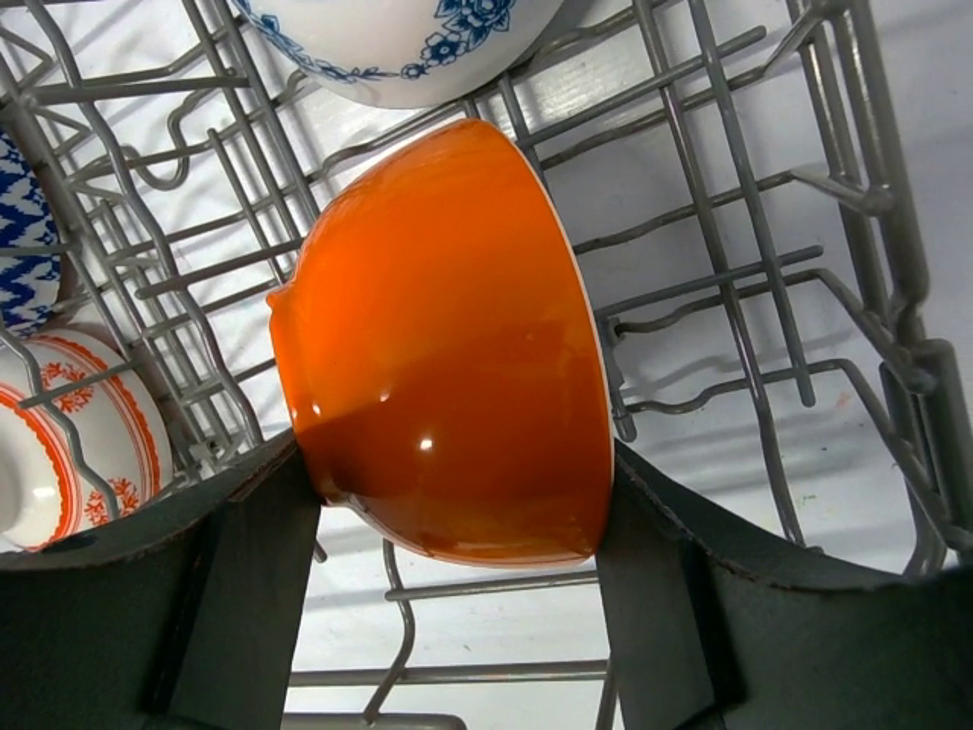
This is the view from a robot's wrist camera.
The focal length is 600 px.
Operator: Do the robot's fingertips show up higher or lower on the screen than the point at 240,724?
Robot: higher
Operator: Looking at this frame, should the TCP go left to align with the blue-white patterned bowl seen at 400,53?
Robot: yes
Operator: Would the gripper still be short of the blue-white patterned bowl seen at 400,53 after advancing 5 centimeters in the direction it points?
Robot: yes
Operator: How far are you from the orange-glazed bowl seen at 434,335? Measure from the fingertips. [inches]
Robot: 1.9
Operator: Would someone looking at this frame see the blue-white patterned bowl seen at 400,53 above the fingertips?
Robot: yes
